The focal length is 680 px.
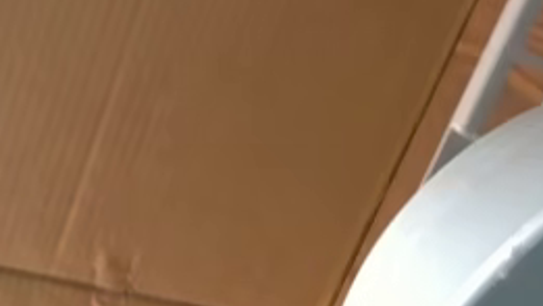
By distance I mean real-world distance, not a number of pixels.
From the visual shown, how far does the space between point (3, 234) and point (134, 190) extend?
0.092 meters

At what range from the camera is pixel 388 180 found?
52.6 cm

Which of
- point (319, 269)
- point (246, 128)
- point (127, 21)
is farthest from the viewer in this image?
point (319, 269)

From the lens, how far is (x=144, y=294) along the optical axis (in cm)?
51.3

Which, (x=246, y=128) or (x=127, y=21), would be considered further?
(x=246, y=128)

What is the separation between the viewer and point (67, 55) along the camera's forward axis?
1.431ft

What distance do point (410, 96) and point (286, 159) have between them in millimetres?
105

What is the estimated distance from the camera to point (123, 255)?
0.497m

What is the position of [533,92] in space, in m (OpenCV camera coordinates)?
(0.117, -0.027, 0.296)

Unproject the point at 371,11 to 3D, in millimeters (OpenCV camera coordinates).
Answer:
(70, -99, 473)

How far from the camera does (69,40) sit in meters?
0.433

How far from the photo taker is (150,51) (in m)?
0.447

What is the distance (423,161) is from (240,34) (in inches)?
7.02

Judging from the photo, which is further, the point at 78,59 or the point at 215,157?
the point at 215,157

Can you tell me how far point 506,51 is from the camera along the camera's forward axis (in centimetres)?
28.5

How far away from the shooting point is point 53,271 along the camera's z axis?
1.603 feet

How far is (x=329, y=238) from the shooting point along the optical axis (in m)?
0.533

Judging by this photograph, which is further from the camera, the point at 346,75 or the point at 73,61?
the point at 346,75

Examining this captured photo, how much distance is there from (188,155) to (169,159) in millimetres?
13

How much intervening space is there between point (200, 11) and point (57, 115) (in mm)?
115

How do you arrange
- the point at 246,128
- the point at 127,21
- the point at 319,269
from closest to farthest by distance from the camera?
the point at 127,21 → the point at 246,128 → the point at 319,269

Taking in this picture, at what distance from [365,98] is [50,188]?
22.9 centimetres

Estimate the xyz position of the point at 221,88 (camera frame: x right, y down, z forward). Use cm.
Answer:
(-3.4, -4.4, 46.9)
